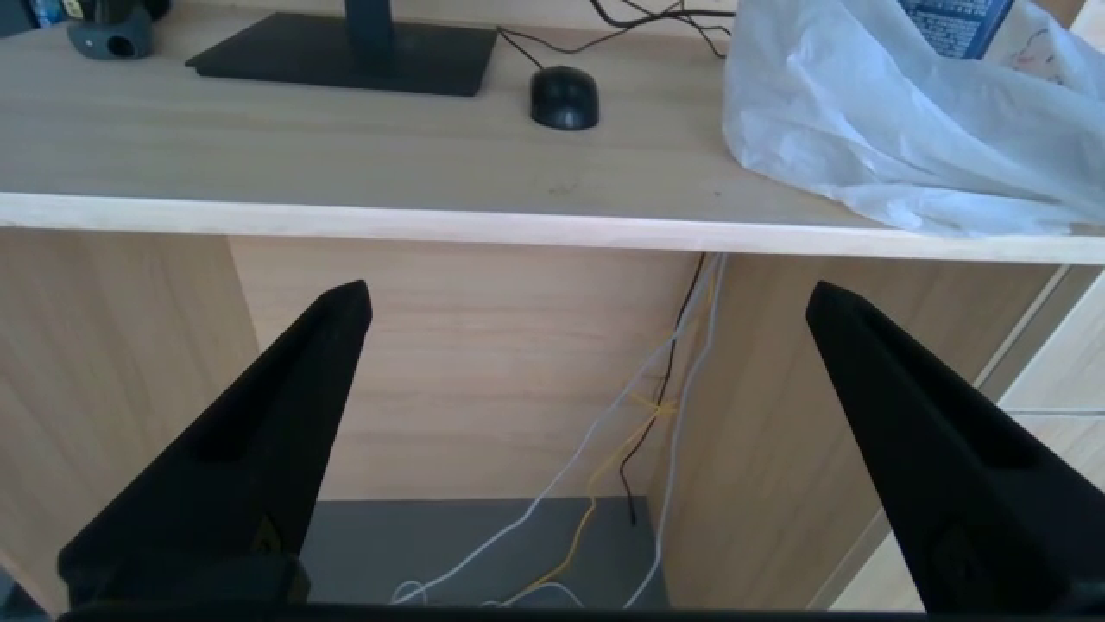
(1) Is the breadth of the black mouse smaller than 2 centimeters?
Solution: No
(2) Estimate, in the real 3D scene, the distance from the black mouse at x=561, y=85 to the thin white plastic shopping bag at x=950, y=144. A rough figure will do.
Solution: 24 centimeters
